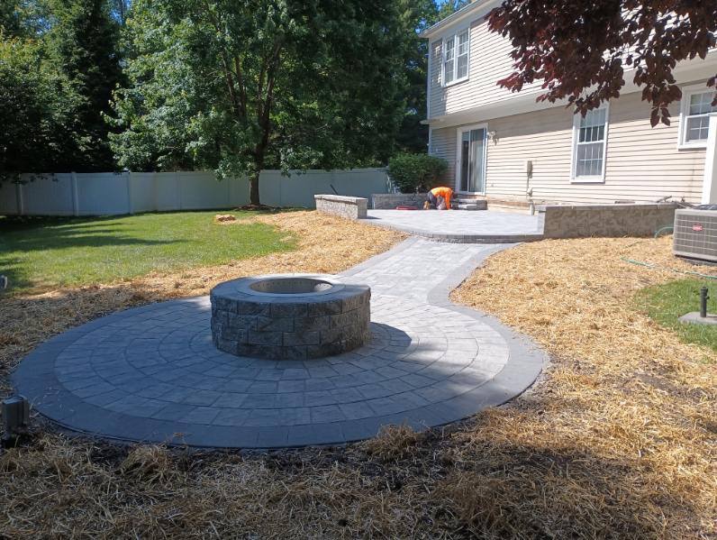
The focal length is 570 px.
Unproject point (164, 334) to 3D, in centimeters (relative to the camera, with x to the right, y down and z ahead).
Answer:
(-184, 62, 544)

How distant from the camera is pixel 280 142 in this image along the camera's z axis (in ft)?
77.2

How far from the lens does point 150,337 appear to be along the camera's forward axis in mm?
5359

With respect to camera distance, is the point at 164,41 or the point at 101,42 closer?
the point at 164,41

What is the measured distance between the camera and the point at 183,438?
330 cm

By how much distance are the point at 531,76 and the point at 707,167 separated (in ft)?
29.1

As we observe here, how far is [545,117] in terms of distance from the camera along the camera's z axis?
15312mm

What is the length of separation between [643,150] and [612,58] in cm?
1022

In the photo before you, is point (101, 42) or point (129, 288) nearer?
point (129, 288)

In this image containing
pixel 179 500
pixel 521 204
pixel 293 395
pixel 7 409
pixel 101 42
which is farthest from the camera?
pixel 101 42

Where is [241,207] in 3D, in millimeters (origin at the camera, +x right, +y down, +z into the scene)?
(-4465, -2379, 21938)

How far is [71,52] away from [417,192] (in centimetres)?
1692

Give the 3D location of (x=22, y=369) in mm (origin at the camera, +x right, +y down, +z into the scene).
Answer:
(-2685, 793, 4586)

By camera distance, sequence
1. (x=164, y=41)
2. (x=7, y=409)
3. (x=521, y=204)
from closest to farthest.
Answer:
(x=7, y=409)
(x=521, y=204)
(x=164, y=41)

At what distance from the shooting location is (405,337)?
5.32 m

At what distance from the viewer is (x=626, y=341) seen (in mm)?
5164

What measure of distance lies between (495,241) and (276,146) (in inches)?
600

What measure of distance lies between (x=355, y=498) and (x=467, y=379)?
5.75ft

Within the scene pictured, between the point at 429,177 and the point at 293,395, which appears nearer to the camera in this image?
the point at 293,395

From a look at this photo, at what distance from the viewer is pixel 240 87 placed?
20.8 m

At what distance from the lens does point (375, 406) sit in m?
3.76

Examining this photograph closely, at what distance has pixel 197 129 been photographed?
19000 mm

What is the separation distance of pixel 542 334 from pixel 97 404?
3840 millimetres
